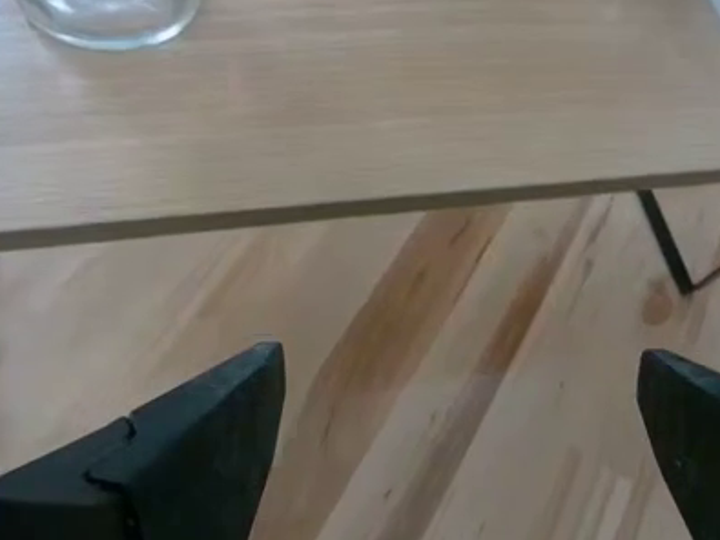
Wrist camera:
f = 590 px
the spot at pixel (x=225, y=192) distance to camera	7 in
larger camera distance the spot at pixel (x=496, y=300) or the spot at pixel (x=339, y=511)	the spot at pixel (x=496, y=300)
the spot at pixel (x=418, y=241) distance to camera	14 in
the spot at pixel (x=11, y=321) depth value	12 in
the spot at pixel (x=299, y=340) depth from viewpoint	13 in
the spot at pixel (x=431, y=88) z distance from camera	8 in
